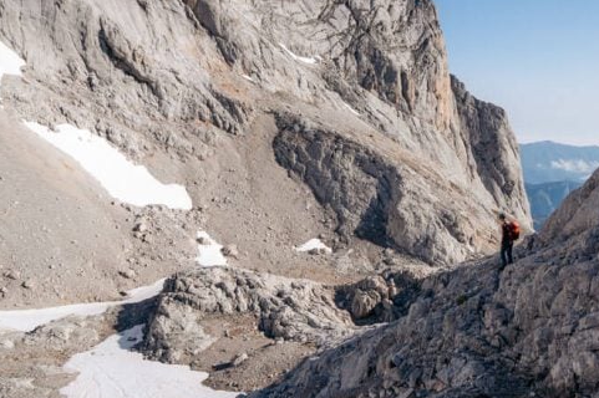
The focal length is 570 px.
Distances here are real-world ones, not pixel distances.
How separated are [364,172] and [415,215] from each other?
23.6 ft

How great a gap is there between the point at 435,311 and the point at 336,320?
2090 cm

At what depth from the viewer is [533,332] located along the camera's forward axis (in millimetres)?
12997

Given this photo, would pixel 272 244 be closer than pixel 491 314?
No

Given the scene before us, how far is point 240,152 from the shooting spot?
2404 inches

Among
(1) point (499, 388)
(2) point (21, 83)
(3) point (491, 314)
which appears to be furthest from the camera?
(2) point (21, 83)

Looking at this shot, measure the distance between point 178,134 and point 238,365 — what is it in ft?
110

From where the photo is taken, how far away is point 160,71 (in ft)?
204

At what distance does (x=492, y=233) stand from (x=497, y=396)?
53.0 meters

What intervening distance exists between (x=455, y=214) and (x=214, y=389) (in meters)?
36.2

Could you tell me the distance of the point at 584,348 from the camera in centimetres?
1077

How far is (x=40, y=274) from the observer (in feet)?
132

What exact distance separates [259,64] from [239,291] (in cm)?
4048

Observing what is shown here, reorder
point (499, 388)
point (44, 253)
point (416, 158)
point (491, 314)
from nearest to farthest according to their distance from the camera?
1. point (499, 388)
2. point (491, 314)
3. point (44, 253)
4. point (416, 158)

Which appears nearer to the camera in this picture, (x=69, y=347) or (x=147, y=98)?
(x=69, y=347)

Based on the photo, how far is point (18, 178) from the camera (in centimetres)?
4425

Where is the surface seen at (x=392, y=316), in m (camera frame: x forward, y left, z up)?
(38.91, -6.45, -7.84)

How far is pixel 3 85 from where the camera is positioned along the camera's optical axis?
5178 cm

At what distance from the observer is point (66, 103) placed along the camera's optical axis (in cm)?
5495

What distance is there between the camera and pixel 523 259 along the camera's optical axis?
16.3 metres

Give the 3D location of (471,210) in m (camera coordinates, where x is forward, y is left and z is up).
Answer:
(62.51, -19.31, -1.16)

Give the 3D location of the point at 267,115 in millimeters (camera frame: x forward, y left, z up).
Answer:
(64917, 3531, 9824)

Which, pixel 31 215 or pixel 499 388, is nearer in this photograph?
pixel 499 388
